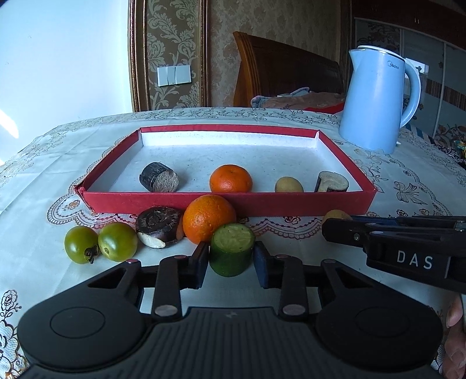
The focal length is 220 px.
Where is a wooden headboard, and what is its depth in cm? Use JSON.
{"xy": [272, 68], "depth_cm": 122.1}
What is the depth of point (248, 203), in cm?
19.7
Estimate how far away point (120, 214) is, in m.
0.212
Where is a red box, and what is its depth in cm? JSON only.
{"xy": [256, 147], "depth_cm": 34.8}
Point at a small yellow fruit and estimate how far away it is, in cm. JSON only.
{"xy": [285, 184], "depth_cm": 21.8}
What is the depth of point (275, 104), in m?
1.070
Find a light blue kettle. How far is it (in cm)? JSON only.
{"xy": [372, 119], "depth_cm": 36.8}
